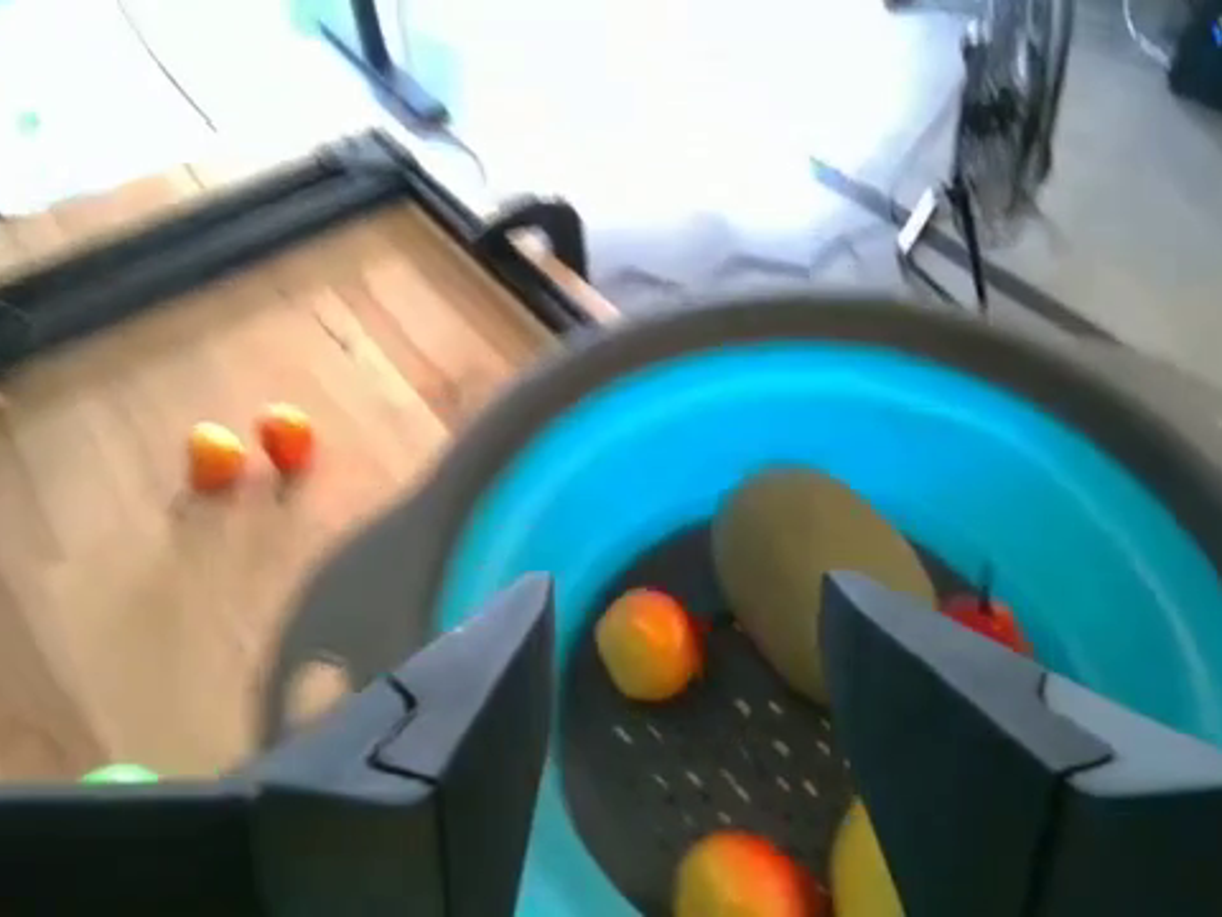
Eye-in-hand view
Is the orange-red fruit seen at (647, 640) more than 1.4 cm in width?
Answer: Yes
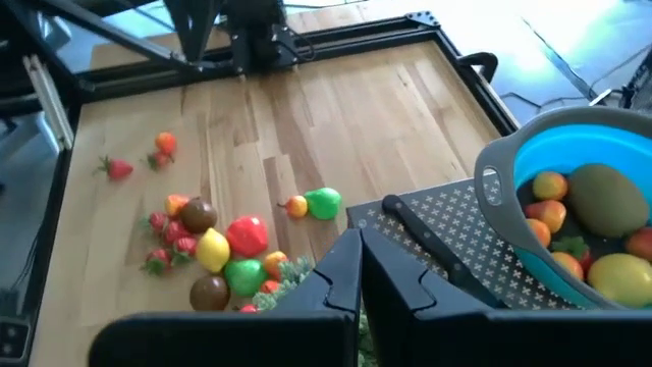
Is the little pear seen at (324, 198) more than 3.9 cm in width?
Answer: Yes
